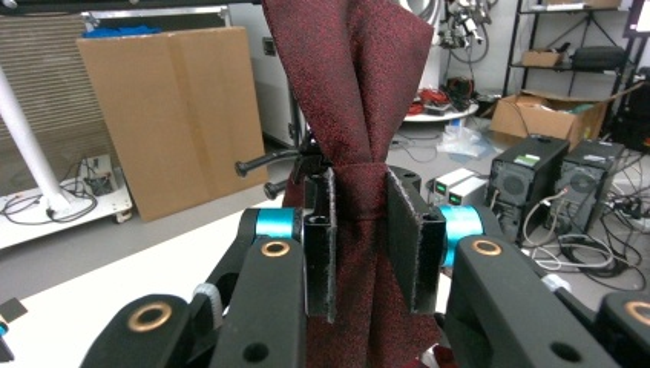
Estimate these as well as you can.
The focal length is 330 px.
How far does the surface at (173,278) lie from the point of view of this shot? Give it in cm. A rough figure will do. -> 42 cm
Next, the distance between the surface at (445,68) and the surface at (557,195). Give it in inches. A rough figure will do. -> 83 in
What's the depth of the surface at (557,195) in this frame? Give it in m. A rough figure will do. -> 1.35 m
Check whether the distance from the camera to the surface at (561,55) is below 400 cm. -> Yep
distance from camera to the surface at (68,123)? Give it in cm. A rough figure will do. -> 206 cm
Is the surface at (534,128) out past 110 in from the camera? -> Nope
